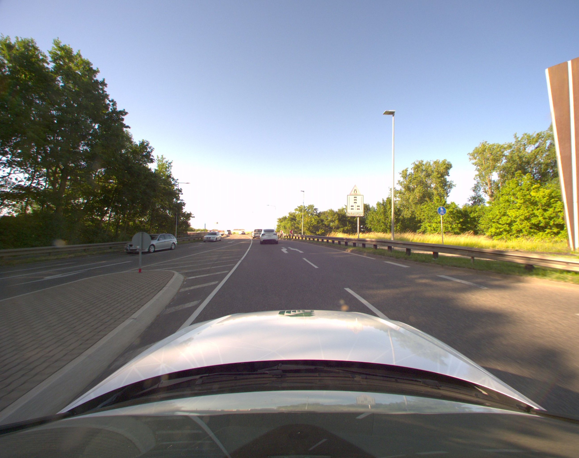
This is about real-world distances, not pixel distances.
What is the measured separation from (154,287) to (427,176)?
70.9 m

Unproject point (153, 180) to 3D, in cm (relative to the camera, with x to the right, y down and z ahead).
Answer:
(-1379, -458, 2137)

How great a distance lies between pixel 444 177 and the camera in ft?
200

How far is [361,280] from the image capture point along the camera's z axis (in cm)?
612

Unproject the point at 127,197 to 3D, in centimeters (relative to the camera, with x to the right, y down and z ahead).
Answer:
(-1408, -253, 1840)

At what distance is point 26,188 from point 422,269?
26.8 m

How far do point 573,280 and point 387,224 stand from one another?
52554 millimetres

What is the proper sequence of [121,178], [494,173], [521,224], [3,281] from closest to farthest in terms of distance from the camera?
1. [3,281]
2. [121,178]
3. [521,224]
4. [494,173]

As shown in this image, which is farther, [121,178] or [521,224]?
[521,224]

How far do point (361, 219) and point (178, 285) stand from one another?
66.5m

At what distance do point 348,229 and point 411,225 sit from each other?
16.0 m

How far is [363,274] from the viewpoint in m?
7.02

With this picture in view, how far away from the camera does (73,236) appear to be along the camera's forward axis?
17.1 meters

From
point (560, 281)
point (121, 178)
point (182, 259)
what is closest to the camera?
point (560, 281)

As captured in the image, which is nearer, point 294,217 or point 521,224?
point 521,224

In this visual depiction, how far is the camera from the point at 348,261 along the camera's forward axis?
9.97 metres

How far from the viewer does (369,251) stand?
38.3ft

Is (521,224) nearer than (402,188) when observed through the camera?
Yes

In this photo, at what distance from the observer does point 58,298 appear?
447 cm

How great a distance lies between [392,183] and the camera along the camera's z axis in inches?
508

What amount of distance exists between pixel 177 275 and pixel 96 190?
682 inches

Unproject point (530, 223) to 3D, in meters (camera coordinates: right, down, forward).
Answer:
(38.94, -0.74, 35.57)

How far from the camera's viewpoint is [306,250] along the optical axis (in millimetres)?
15783
